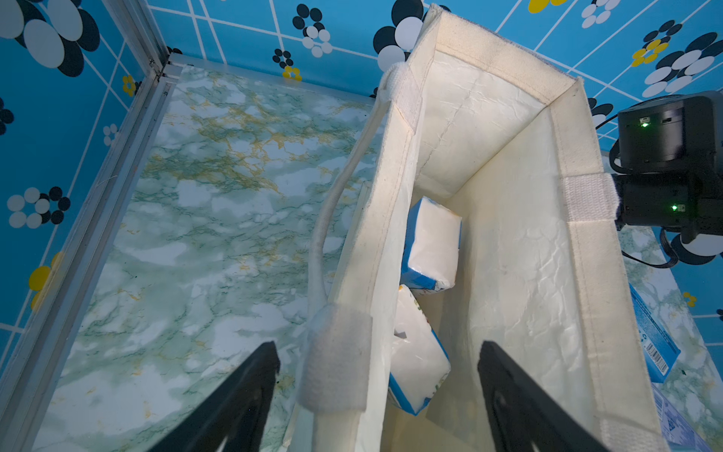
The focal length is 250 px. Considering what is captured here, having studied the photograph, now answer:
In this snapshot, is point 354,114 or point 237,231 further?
point 354,114

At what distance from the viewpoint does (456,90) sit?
0.261m

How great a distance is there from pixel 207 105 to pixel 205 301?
0.303 metres

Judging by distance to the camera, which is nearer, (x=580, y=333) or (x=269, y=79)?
(x=580, y=333)

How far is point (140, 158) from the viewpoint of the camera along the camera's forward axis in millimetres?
384

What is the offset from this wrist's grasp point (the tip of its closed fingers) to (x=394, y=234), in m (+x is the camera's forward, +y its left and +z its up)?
(0.062, -0.013, 0.038)

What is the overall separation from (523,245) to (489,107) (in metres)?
0.137

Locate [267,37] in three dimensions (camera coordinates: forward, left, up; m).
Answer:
(0.466, 0.196, 0.302)

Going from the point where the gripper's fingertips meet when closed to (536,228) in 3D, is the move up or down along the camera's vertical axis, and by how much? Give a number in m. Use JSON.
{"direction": "up", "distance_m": 0.036}

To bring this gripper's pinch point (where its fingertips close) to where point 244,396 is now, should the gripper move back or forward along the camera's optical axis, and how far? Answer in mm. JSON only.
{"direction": "back", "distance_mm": 21}

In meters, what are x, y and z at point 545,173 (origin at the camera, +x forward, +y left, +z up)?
(0.240, -0.162, 0.035)

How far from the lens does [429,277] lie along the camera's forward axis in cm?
29.7

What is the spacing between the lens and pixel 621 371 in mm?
166

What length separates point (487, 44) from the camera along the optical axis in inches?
8.70

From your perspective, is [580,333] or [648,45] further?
[648,45]

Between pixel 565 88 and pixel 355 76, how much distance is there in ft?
1.344

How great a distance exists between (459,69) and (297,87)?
36.3cm

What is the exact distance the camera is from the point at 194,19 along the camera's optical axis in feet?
1.439

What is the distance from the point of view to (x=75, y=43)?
33.3cm

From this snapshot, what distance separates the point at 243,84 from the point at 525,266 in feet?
1.704

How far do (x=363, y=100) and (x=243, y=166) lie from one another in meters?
0.276

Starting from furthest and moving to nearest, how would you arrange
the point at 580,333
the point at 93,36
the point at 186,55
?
the point at 186,55
the point at 93,36
the point at 580,333

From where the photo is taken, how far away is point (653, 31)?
0.478 metres

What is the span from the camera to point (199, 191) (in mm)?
375

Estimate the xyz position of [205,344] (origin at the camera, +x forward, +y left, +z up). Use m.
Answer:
(0.310, 0.207, -0.151)

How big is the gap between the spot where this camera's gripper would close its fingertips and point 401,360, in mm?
182

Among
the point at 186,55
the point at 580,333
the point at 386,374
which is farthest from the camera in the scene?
the point at 186,55
